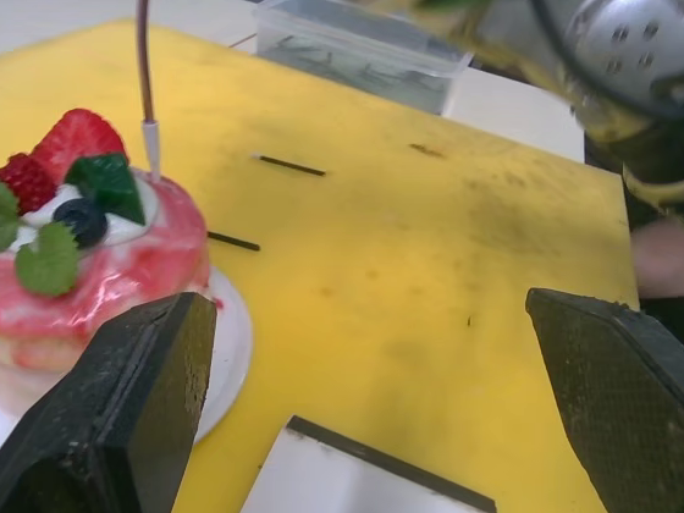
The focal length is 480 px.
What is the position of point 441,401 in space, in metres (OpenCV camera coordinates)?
(0.043, 0.063, 0.211)

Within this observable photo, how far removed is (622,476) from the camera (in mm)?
71

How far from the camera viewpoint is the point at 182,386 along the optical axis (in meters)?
0.077

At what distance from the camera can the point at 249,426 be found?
18.4 cm

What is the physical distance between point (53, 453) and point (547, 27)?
211 mm

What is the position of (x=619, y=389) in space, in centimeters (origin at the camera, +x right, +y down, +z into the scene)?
(4.1, 2.0, 7.2)

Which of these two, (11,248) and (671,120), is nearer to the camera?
(11,248)

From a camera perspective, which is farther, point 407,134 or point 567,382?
point 407,134

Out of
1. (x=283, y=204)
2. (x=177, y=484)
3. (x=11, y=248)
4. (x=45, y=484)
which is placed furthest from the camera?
(x=283, y=204)

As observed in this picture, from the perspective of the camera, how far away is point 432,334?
0.784 ft

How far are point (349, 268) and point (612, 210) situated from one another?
231 mm

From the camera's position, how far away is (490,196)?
1.149 feet

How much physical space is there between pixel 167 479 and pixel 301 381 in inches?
5.41

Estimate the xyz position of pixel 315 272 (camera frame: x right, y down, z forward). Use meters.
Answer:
(-0.014, 0.008, 0.254)

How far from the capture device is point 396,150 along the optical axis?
14.81 inches

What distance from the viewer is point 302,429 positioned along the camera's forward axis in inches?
7.18

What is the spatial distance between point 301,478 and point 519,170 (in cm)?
31.0

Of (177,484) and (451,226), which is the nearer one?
(177,484)

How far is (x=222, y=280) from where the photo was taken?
0.218 metres

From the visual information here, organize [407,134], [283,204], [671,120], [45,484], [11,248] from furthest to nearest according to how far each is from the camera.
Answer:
[407,134] → [283,204] → [671,120] → [11,248] → [45,484]

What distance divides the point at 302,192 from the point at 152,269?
0.558 feet

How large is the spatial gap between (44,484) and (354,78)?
0.466m

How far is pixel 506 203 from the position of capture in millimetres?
347
